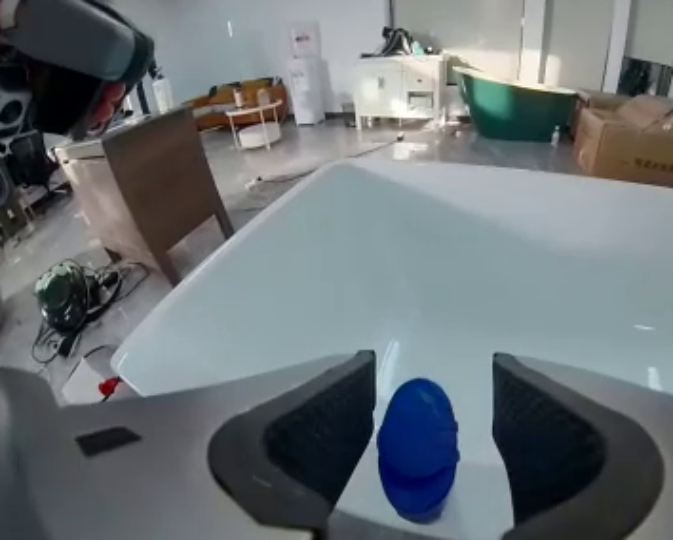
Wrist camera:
(1) Find any bathtub and give the pixel.
Solution: [580, 269]
